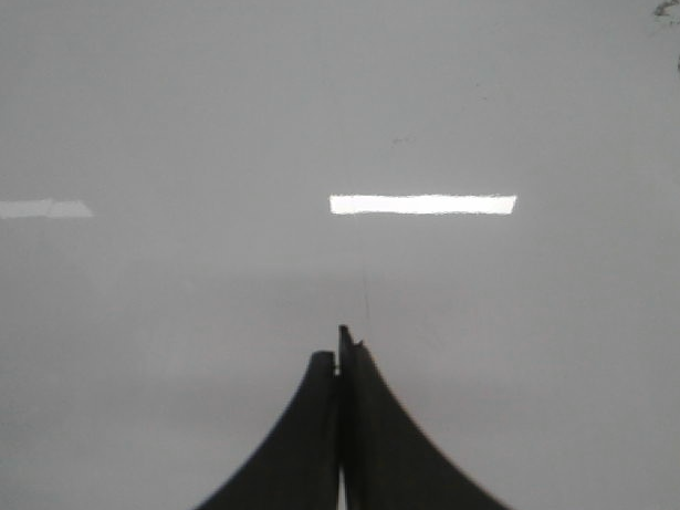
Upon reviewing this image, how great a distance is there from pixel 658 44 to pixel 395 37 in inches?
5.78

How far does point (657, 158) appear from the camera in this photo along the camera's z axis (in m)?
0.303

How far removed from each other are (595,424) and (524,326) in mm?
61

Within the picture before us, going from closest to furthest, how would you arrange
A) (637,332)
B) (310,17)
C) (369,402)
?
1. (369,402)
2. (637,332)
3. (310,17)

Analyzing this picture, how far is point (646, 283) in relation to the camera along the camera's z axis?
297mm

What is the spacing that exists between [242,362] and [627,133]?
0.251 m

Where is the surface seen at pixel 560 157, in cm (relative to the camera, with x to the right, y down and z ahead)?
(12.2, -5.4, 30.6)

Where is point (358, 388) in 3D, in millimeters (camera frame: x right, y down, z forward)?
(3, 23, 94)

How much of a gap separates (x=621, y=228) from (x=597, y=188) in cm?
2.5

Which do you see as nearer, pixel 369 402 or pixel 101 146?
pixel 369 402

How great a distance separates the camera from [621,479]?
28.8cm

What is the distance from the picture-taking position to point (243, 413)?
31.3cm

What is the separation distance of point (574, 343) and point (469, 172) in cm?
10.8

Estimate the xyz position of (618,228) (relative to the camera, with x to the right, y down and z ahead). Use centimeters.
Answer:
(15.2, -1.5, 30.1)

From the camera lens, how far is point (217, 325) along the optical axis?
31.6 centimetres

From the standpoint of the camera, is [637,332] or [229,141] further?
[229,141]

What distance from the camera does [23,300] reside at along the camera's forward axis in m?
0.333

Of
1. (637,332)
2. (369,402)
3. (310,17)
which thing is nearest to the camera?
(369,402)

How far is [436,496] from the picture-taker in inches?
2.59

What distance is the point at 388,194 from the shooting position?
0.310 meters

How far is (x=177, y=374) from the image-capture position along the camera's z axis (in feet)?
1.050

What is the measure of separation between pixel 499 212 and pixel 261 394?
168 mm
